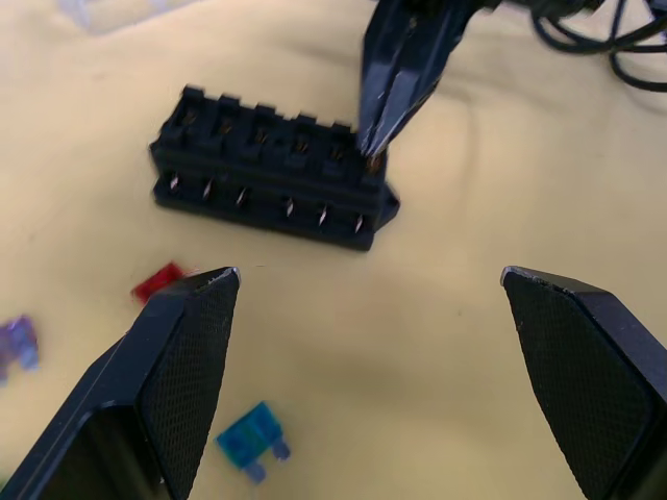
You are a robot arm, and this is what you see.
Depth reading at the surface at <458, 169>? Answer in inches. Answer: 8.5
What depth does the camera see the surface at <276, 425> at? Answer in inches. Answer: 5.2
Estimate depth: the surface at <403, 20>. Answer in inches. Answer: 6.3
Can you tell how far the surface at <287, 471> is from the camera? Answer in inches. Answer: 5.1
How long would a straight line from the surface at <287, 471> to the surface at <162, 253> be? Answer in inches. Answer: 4.0
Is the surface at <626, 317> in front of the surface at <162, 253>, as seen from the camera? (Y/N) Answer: Y
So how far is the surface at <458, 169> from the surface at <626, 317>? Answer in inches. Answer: 6.2
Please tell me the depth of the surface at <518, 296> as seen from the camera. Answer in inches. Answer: 3.8
